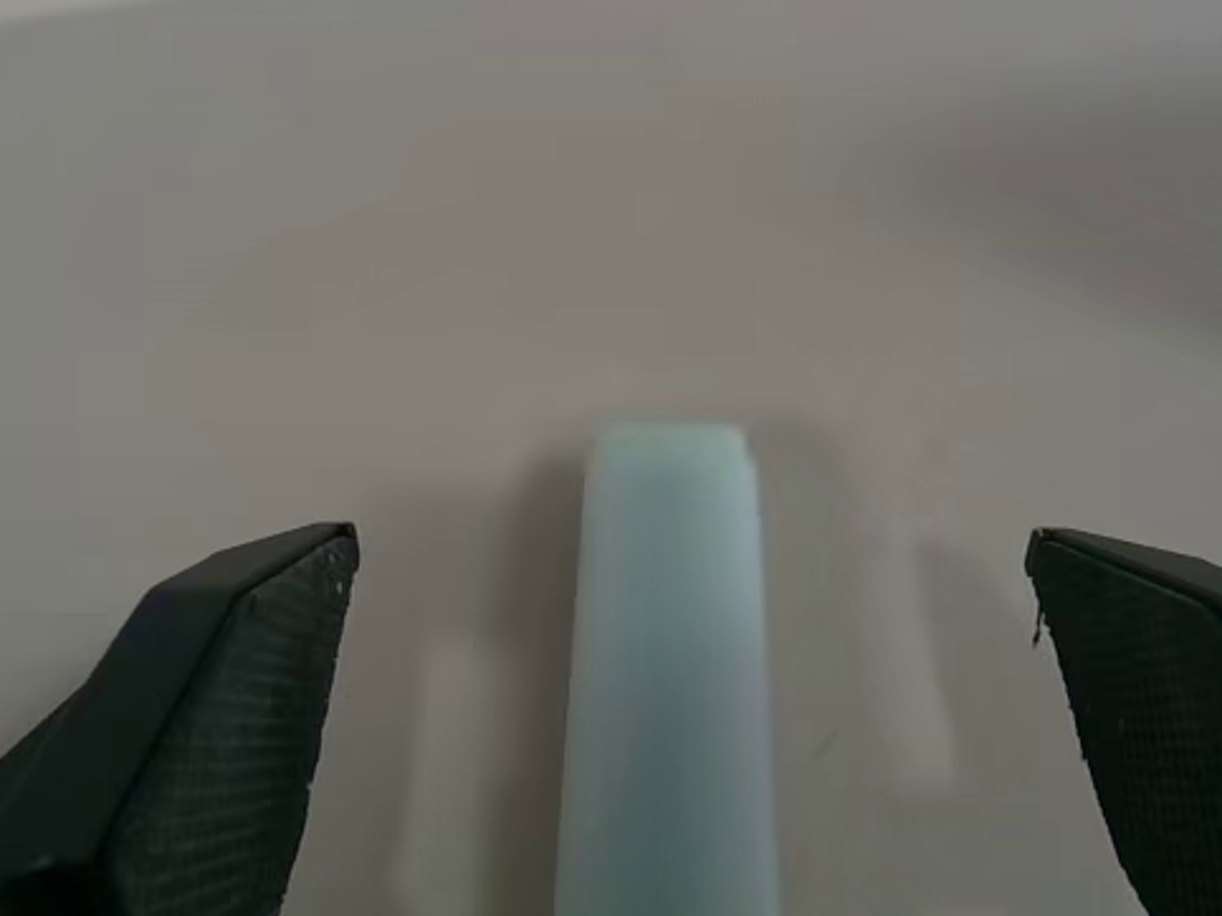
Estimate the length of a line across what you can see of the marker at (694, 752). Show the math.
Actual size ≈ 2.4 cm
Opposite edges: (565, 752), (772, 752)
Apparent size = 772 − 565 = 207 px
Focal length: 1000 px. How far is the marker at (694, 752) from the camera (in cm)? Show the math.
Distance = focal length × actual size / apparent size = 1000 × 2.4 / 207 = 11.6 cm
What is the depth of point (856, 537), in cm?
14.3
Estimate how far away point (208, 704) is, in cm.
6.7
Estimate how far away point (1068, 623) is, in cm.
9.5
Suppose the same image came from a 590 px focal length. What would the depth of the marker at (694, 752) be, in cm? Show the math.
Distance = focal length × actual size / apparent size = 590 × 2.4 / 207 = 6.8 cm
